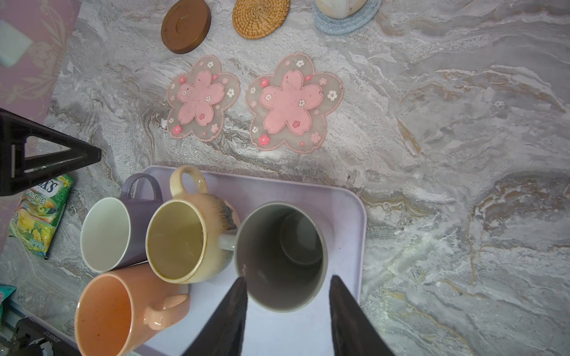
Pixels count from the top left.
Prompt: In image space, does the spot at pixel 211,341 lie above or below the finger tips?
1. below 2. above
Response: 1

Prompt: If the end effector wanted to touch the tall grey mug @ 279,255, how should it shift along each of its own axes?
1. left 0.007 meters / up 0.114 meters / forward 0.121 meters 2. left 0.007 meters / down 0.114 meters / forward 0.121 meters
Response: 2

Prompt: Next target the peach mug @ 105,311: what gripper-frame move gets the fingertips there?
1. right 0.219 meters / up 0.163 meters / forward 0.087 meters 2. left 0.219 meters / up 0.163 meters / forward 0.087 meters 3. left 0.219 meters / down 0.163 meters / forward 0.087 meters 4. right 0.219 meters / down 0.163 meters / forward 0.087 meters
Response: 3

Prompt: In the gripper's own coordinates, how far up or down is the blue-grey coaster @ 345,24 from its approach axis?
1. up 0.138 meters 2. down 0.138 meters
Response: 1

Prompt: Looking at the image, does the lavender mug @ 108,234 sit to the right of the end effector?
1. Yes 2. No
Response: 2

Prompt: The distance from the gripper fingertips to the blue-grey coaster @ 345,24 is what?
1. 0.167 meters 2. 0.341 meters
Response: 2

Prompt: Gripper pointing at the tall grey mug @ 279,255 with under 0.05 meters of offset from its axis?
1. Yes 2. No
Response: 2

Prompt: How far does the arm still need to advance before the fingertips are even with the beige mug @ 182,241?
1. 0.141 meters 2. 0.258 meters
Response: 1

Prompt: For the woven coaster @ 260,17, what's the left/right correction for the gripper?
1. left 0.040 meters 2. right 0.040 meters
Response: 1

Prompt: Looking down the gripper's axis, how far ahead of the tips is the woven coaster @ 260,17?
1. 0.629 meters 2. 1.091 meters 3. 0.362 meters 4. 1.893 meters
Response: 3

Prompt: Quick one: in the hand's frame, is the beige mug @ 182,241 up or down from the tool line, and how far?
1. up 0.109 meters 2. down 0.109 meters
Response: 2

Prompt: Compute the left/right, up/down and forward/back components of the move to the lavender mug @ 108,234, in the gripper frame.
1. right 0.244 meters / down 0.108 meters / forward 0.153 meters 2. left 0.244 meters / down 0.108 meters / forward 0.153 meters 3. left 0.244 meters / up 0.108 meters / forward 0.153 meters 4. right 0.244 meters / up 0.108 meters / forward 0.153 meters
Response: 2

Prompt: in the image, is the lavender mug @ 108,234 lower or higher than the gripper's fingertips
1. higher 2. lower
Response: 1

